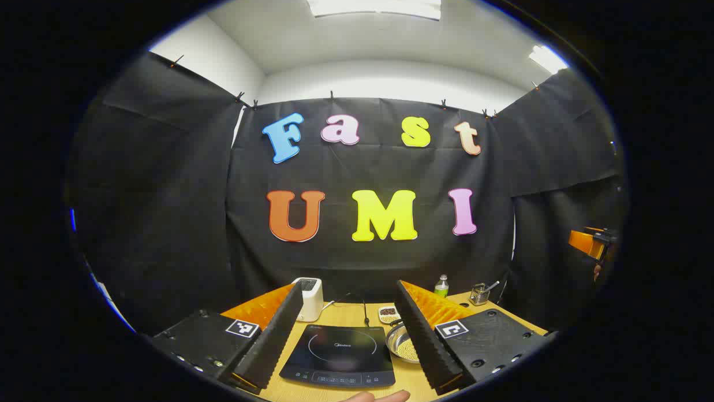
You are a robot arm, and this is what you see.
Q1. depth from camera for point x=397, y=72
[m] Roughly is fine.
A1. 1.21

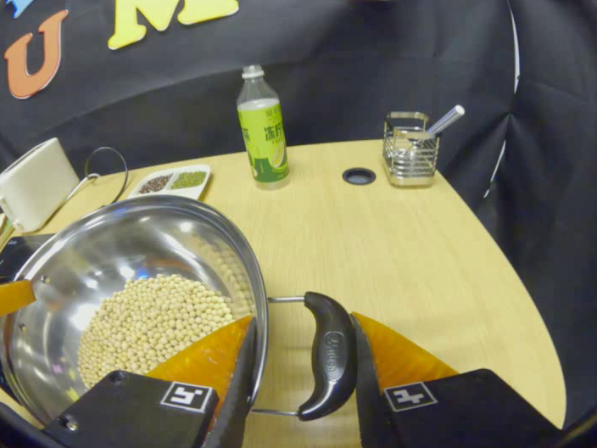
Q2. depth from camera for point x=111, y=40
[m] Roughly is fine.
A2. 0.42

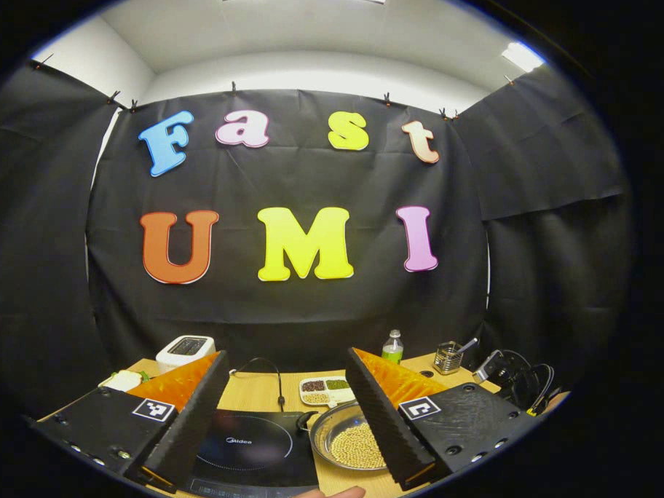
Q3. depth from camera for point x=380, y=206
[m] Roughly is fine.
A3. 0.87

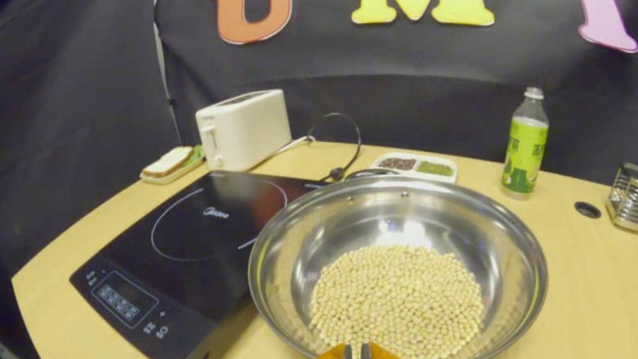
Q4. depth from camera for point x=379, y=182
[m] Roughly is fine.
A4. 0.36

